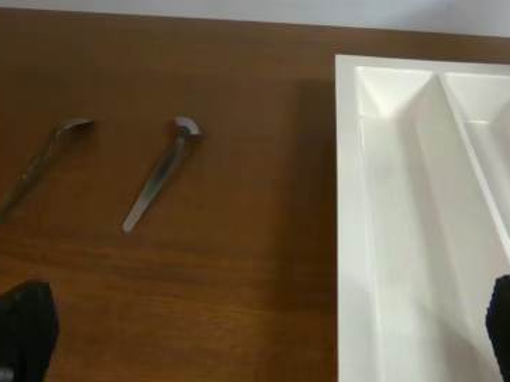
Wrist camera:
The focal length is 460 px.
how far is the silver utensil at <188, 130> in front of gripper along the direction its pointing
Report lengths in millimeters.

303 millimeters

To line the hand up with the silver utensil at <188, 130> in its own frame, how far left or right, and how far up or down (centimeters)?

left by 8.0 centimeters, down by 10.1 centimeters

